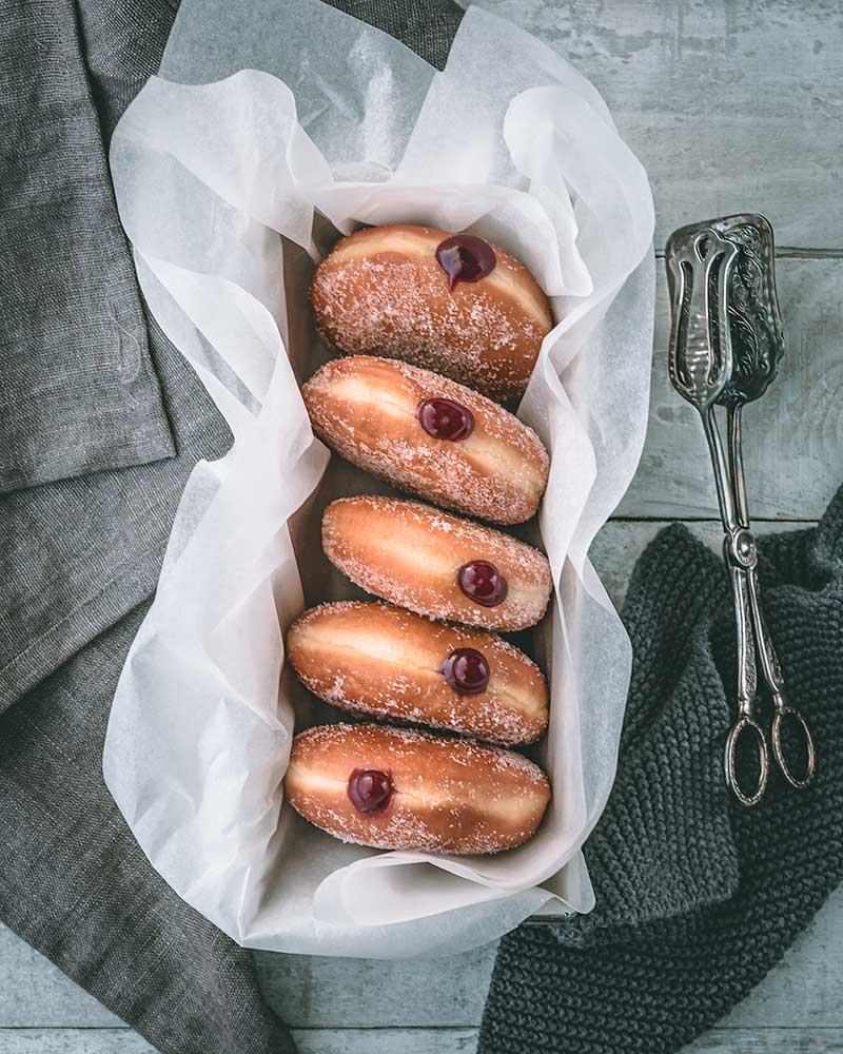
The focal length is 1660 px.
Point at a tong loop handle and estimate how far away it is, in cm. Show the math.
Location: (732, 760)
Endpoints: (744, 714), (748, 807)
Span in pixels = sqrt((748 - 744)**2 + (807 - 714)**2) = 93 px
Physical span ~ 3.3 cm
Distance = focal length * physical span / span in pixels = 1660 * 3.3 / 93 = 58.9 cm
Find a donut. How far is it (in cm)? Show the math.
Location: (413, 789)
Endpoints: (287, 773), (546, 806)
Span in pixels = sqrt((546 - 287)**2 + (806 - 773)**2) = 261 px
Physical span ~ 8.6 cm
Distance = focal length * physical span / span in pixels = 1660 * 8.6 / 261 = 54.7 cm
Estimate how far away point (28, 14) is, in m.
0.589
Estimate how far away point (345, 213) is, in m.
0.577
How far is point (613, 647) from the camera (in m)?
0.553
